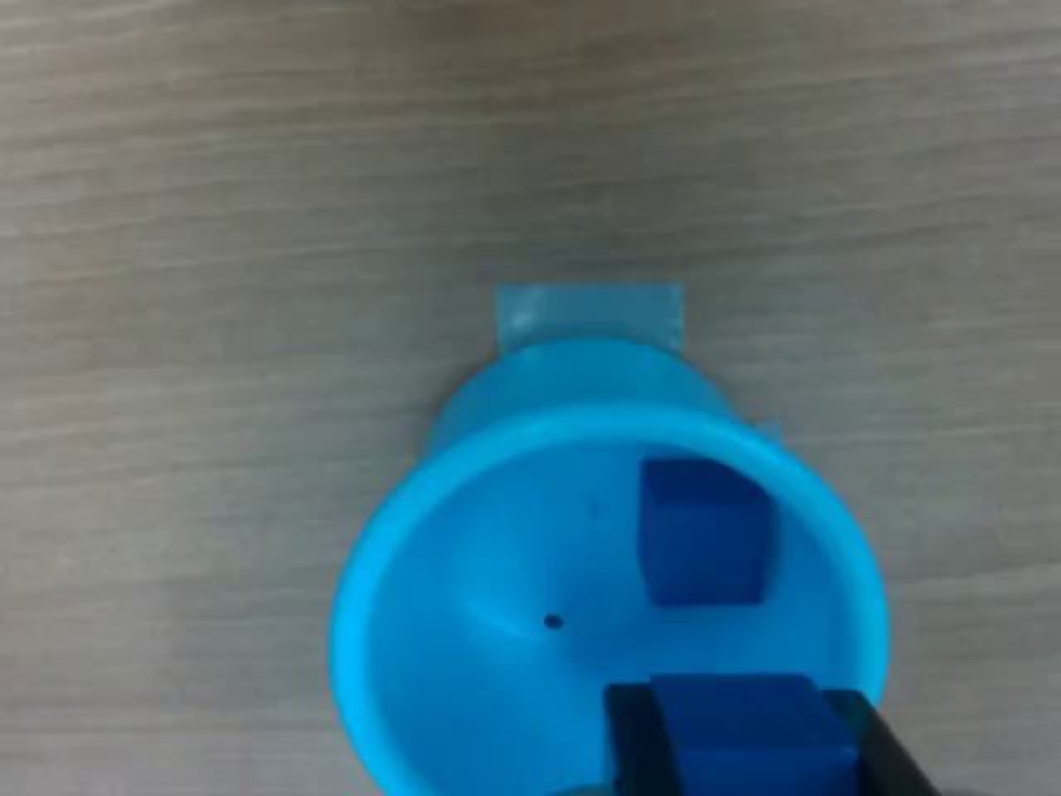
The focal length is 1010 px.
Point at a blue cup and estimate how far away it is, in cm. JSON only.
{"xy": [491, 601], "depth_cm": 25.4}
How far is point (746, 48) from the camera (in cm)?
22.0
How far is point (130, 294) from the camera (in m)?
0.24
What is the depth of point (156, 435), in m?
0.25
